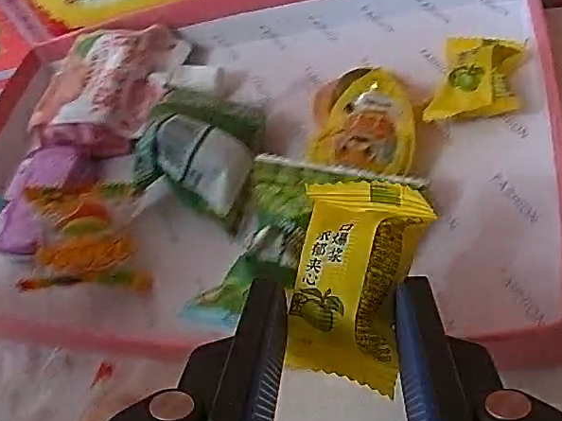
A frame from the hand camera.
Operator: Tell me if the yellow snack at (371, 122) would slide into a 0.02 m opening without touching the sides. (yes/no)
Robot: no
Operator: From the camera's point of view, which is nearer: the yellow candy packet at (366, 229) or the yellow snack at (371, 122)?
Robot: the yellow candy packet
